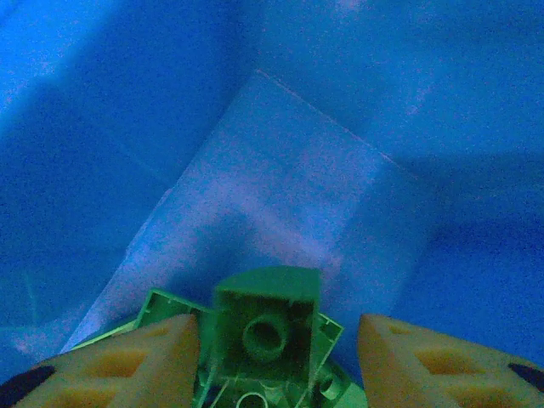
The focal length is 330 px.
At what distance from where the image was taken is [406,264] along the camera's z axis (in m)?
0.172

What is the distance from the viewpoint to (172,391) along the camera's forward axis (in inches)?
2.82

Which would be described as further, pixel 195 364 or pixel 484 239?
pixel 484 239

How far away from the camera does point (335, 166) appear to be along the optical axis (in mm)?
170

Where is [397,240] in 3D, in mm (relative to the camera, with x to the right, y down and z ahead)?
(64, 17, 173)

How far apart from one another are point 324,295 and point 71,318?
4.39 inches

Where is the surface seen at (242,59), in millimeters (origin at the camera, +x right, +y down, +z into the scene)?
(-13, -63, 141)

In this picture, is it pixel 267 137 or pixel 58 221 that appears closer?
pixel 58 221

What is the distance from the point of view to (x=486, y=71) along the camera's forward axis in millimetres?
97

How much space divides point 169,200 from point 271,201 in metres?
0.049

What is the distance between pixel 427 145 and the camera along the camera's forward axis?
0.469 feet

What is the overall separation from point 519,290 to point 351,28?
0.107 metres

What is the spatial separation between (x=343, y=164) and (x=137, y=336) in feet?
0.418

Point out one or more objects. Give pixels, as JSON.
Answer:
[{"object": "green brick", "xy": [268, 319]}]

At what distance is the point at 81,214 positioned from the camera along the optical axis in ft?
0.295

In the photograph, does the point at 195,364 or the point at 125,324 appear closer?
the point at 195,364

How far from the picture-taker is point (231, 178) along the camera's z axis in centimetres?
16.3

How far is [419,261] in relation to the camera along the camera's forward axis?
173 mm
